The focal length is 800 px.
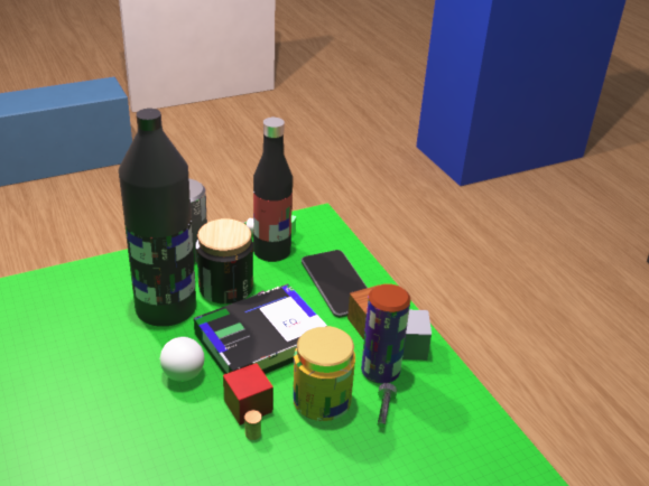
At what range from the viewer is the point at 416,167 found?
2751mm

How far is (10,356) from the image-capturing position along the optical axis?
1.067 meters

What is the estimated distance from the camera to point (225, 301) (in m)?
1.161

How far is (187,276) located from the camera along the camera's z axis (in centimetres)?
110.2

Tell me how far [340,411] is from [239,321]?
198 mm

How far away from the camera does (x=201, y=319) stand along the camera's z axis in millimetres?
1096

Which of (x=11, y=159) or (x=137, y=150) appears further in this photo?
(x=11, y=159)

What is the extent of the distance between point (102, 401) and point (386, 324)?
14.59 inches

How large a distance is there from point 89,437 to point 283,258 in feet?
1.388

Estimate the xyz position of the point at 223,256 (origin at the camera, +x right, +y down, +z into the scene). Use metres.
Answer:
(-0.141, 0.020, 1.119)

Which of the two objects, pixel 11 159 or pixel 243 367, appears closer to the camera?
pixel 243 367

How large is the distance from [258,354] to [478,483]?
1.044 feet

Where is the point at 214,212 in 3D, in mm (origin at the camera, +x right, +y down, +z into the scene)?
(-340, -95, 2475)

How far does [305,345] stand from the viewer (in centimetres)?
96.6

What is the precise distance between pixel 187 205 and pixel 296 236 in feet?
0.995

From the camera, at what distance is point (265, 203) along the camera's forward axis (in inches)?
47.01

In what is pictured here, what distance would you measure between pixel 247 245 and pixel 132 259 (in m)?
0.159

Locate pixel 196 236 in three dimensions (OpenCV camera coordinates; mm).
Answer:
(-194, -9, 1213)

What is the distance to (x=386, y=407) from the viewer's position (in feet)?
3.299

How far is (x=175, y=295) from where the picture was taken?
1.101 meters
